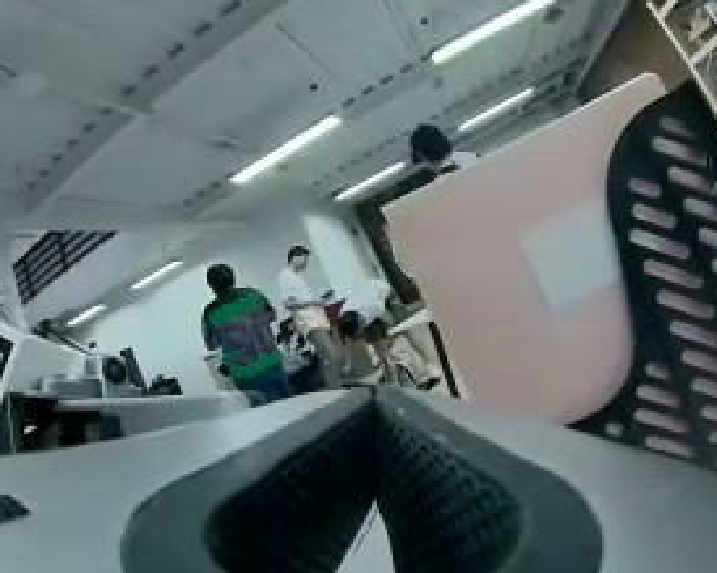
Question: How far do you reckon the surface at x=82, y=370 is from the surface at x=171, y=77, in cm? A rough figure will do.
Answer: Around 272cm

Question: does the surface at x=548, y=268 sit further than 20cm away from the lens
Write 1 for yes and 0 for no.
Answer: 1

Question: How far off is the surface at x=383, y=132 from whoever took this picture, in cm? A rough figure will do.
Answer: Around 472cm

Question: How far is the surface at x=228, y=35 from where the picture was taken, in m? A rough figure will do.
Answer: Around 2.08m

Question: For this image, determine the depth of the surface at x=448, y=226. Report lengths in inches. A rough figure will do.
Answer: Around 12in

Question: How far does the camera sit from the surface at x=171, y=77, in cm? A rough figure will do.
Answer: Around 226cm

